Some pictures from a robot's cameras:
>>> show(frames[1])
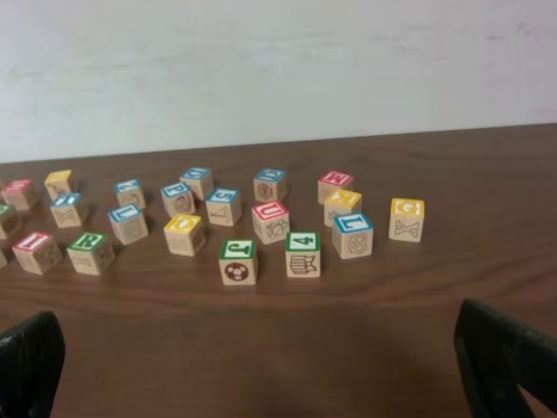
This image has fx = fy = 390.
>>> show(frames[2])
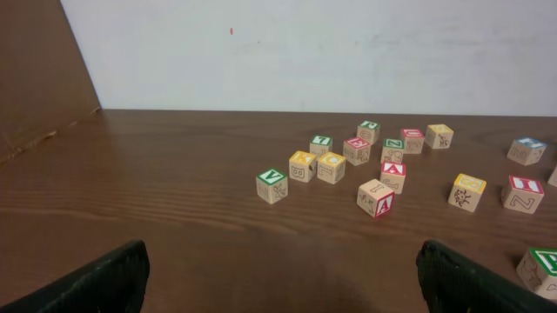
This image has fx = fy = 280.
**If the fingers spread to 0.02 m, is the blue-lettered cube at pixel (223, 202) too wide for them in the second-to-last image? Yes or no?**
yes

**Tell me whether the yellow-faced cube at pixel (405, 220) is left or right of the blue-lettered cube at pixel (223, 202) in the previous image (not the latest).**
right

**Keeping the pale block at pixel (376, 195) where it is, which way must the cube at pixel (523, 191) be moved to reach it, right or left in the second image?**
left

